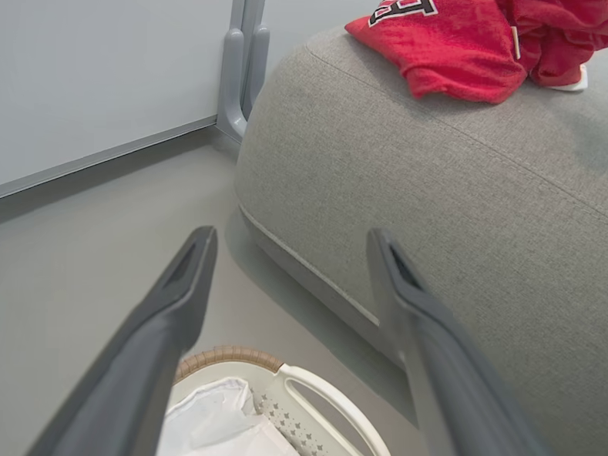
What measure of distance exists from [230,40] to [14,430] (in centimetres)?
60.6

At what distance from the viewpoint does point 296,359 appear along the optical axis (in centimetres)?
48.5

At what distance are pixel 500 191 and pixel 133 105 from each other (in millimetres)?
510

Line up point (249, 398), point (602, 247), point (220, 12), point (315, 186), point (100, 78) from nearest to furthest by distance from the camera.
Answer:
point (602, 247) < point (249, 398) < point (315, 186) < point (100, 78) < point (220, 12)

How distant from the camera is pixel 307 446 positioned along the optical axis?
13.29 inches

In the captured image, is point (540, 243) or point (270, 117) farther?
point (270, 117)

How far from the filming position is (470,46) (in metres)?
0.308

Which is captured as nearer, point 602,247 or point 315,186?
point 602,247

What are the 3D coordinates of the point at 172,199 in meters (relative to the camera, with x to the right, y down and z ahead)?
(-0.223, -0.050, 0.623)

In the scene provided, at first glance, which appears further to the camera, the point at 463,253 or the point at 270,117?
the point at 270,117

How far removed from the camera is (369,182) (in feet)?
1.153

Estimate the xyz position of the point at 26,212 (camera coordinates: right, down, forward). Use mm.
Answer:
(-410, -23, 523)

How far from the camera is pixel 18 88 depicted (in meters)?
0.408

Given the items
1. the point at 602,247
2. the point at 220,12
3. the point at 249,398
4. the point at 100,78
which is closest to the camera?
the point at 602,247

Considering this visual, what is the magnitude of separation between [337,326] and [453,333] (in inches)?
18.64

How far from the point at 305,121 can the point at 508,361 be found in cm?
28.9

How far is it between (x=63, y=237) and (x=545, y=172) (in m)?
0.576

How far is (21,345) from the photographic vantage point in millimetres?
400

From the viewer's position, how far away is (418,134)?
32.9 cm

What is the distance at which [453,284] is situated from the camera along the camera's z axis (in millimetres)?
340

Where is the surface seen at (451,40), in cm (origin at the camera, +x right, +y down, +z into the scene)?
(12.3, -15.7, 31.3)

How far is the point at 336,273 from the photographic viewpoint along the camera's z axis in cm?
42.3

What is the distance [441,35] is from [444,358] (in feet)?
1.052
